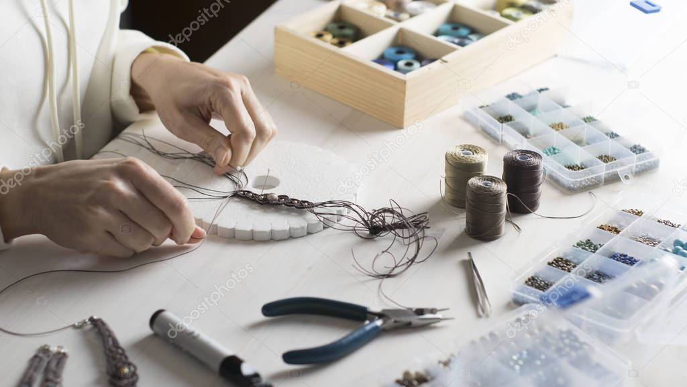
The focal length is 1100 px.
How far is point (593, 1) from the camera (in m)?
0.822
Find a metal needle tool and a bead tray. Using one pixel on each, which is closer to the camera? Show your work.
Metal needle tool: pixel (480, 290), depth ~ 60.7 cm
Bead tray: pixel (563, 139), depth ~ 72.1 cm
Compare the depths: 60.7 < 72.1
Closer to the camera: metal needle tool
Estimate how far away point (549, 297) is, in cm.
59.4
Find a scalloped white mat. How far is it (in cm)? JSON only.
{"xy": [244, 213], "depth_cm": 65.9}
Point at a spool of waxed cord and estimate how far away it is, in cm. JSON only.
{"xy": [486, 208], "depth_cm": 63.7}
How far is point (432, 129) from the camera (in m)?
0.767
